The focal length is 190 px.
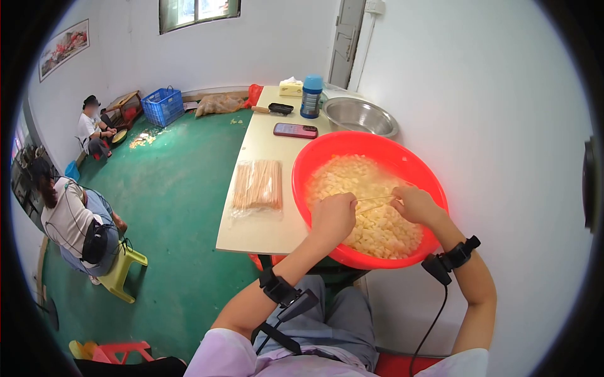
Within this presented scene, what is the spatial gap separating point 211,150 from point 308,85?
4.700ft

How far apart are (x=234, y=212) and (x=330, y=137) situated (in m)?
0.321

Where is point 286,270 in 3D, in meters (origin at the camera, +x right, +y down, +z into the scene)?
(-0.030, 0.127, 0.260)

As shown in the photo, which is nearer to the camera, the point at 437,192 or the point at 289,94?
the point at 437,192

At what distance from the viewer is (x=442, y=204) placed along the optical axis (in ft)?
1.335

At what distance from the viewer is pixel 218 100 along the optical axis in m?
2.136

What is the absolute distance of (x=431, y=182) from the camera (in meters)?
0.468

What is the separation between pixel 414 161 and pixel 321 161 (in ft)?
0.929

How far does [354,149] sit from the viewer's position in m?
0.572

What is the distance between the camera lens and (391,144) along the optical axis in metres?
0.542

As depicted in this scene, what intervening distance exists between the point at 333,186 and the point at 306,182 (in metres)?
0.069

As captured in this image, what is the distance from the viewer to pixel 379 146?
0.555 meters

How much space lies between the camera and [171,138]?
1.855 m

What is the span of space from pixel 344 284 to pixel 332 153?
0.778 m

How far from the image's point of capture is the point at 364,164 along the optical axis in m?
0.555

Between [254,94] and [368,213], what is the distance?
2.332 meters

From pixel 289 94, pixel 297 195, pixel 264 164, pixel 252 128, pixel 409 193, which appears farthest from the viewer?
pixel 289 94

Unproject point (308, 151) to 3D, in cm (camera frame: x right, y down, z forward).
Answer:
(0.3, -7.8, 45.9)

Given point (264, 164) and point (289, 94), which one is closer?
point (264, 164)

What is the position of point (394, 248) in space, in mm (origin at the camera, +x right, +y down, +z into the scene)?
(186, 138, 362)

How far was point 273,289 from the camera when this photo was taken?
24.7 cm

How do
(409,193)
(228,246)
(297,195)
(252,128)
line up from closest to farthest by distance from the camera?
(409,193) < (297,195) < (228,246) < (252,128)
